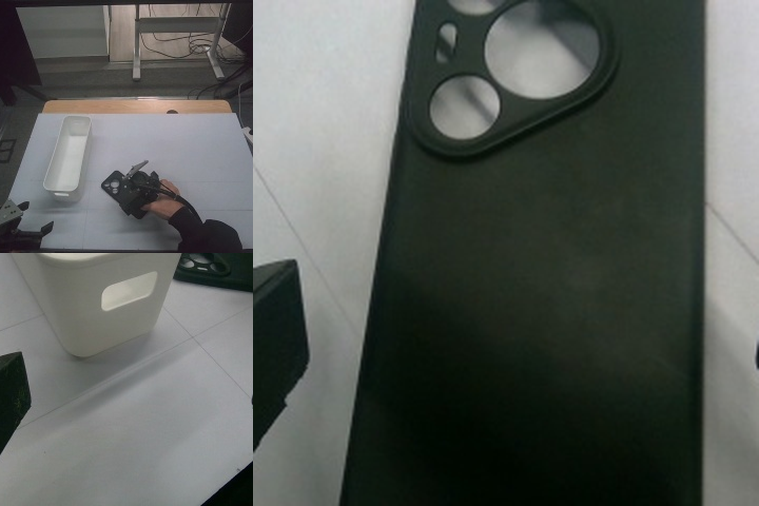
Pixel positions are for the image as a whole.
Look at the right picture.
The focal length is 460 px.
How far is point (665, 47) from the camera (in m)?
0.12
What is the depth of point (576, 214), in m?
0.11
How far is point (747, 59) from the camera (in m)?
0.12
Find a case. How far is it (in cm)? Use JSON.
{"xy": [549, 274], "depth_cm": 10.7}
